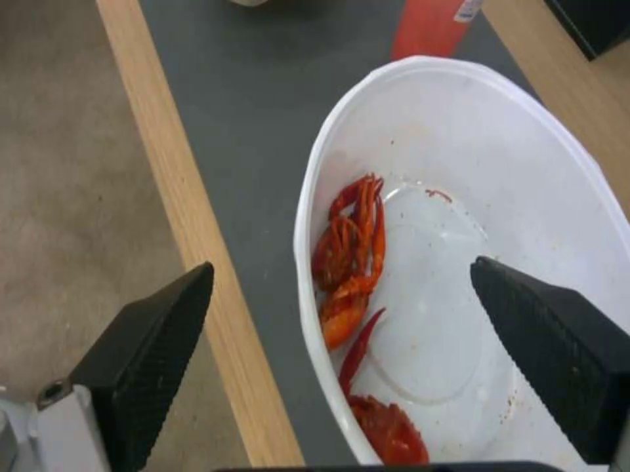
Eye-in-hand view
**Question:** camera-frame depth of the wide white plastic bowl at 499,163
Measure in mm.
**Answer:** I'd estimate 268 mm.

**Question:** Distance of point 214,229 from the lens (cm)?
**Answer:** Its depth is about 25.3 cm.

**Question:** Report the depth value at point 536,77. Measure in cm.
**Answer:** Roughly 40.7 cm.

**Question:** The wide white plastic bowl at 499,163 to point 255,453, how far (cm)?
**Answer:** roughly 25.7 cm

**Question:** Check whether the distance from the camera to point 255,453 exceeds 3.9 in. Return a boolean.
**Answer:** True

